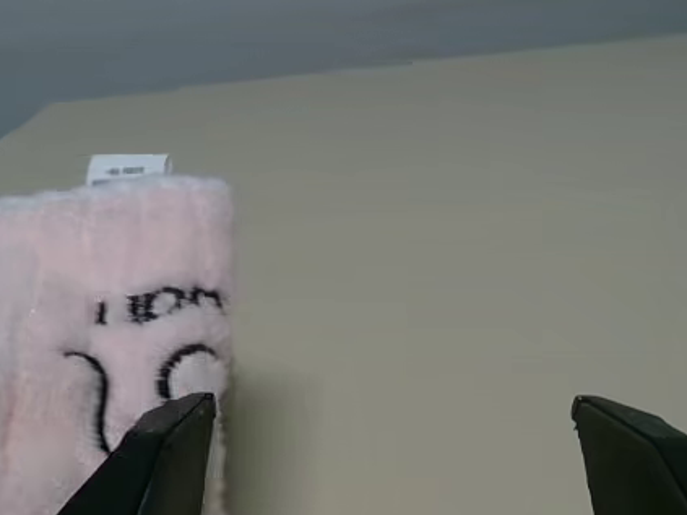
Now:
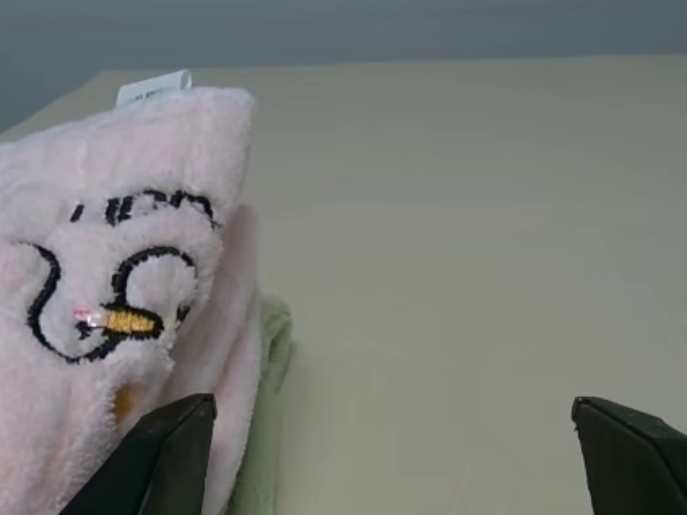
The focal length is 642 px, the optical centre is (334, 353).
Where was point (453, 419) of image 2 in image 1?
[399, 454]
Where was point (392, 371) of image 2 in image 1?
[339, 407]
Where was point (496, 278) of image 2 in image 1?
[444, 299]
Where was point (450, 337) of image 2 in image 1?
[398, 365]
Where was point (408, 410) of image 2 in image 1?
[355, 447]
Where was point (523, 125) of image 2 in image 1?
[474, 132]
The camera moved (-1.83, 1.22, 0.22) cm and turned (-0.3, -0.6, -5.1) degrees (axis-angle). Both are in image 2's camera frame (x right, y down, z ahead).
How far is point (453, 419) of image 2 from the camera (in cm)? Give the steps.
Match in image 1: (399, 454)
Lens distortion: small
Corrected for the turn = (399, 454) rotated by (0.3, 0.6, 5.1) degrees = (397, 456)
Disparity in x = 397 - 453 = -56 px
Pixels from centre = 397 - 334 = 63 px
Depth = (focal length · move right - pixels from centre · move ahead) / disparity = (642 · (-1.83) - 63 · 0.22) / (-56) = (-1174.86 - 13.86) / (-56) = -1188.72 / (-56) = 21.2 cm
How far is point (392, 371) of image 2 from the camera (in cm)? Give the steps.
Match in image 1: (339, 407)
Lens distortion: small
Corrected for the turn = (339, 407) rotated by (0.3, 0.6, 5.1) degrees = (341, 404)
Disparity in x = 341 - 392 = -51 px
Pixels from centre = 341 - 334 = 7 px
Depth = (focal length · move right - pixels from centre · move ahead) / disparity = (642 · (-1.83) - 7 · 0.22) / (-51) = (-1174.86 - 1.54) / (-51) = -1176.4 / (-51) = 23.1 cm
